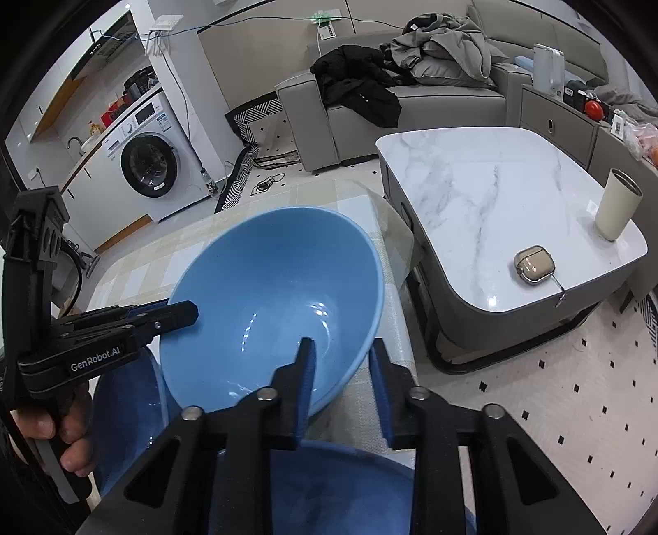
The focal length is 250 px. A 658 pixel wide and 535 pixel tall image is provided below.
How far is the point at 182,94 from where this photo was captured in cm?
99.3

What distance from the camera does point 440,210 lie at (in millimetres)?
444

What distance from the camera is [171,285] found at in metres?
0.367

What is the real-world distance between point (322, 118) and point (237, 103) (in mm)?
1101

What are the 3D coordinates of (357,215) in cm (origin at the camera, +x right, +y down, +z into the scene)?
(2.4, -9.4, 33.4)

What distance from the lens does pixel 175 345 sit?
0.168 meters

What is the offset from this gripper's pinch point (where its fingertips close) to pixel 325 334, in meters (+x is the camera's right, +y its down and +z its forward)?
(-0.014, 0.006, 0.082)

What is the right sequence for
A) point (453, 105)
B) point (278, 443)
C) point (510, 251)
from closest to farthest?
point (278, 443) < point (510, 251) < point (453, 105)

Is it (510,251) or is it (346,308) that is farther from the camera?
(510,251)

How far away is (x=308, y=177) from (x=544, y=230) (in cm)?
134.3

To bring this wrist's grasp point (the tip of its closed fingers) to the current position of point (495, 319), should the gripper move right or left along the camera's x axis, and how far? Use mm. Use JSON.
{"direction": "right", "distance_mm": 225}

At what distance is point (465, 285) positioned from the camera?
342 mm

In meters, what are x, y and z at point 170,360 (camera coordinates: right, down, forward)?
(-0.130, 0.058, 0.156)

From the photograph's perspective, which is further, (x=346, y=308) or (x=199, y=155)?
(x=199, y=155)

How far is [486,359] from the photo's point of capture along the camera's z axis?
60.8cm

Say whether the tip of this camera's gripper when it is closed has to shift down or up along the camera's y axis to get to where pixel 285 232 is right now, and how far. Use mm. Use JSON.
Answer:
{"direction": "up", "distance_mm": 84}

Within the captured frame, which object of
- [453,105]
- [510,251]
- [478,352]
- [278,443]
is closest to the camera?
[278,443]

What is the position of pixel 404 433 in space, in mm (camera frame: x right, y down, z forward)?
(19, 44, 64)

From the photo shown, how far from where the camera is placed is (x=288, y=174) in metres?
1.517

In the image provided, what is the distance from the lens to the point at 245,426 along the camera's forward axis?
61 mm

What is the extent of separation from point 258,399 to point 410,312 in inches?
28.98

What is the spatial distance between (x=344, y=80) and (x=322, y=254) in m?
1.309

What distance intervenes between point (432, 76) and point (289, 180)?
44.11 inches

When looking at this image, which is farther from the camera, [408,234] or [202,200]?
[202,200]

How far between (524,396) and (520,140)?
80.7cm

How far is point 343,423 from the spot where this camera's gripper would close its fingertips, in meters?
0.098

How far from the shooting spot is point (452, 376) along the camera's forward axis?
619mm
